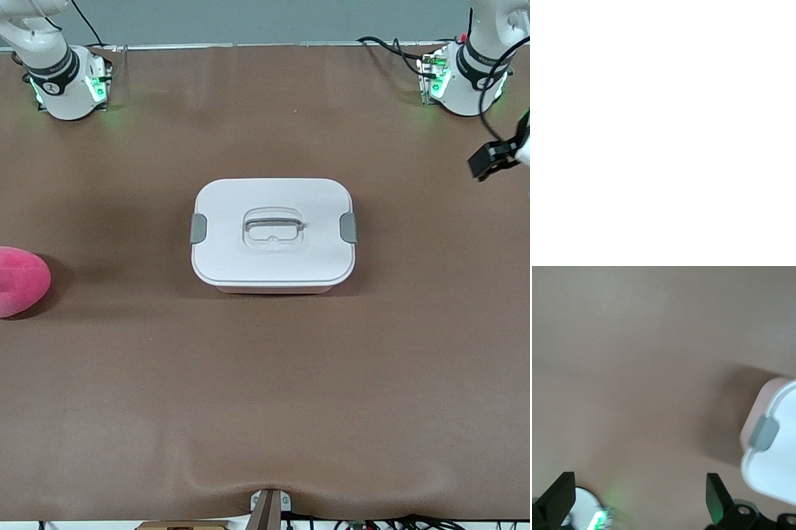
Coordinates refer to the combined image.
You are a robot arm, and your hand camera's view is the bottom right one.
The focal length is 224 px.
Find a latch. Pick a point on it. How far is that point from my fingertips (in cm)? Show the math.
Where the fingertips would meet: at (640, 484), depth ≈ 16.4 cm
Latch: at (762, 432), depth ≈ 38.6 cm
Forward = object depth - fingertip depth = 38.6 - 16.4 = 22.2 cm
Right of the fingertips ≈ 19.9 cm
Down from the fingertips ≈ -0.6 cm
Straight-line distance = √(forward² + right² + down²) = √(22.2² + 19.9² + (-0.6)²) = 29.8 cm
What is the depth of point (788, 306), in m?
0.468
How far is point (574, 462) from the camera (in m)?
0.656
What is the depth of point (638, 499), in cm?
66.3
